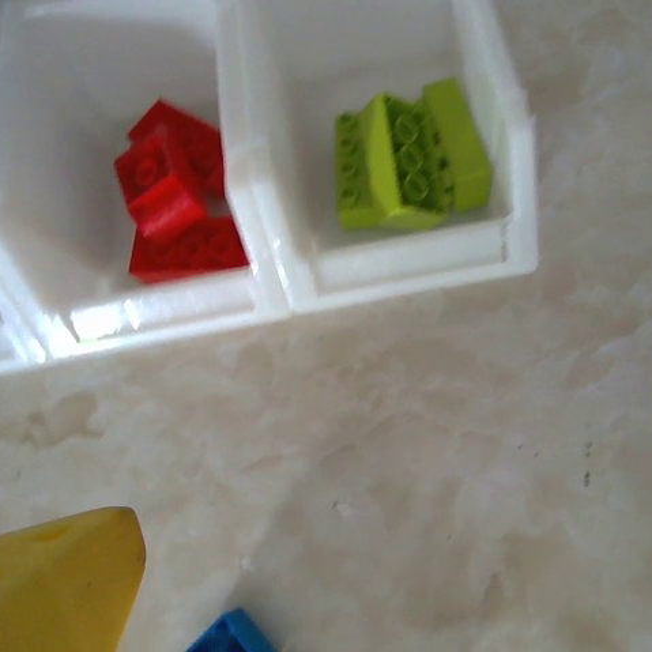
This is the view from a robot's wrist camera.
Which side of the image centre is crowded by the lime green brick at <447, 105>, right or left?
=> right
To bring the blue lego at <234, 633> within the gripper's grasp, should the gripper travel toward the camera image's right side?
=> no
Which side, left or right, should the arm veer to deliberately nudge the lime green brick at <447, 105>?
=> right
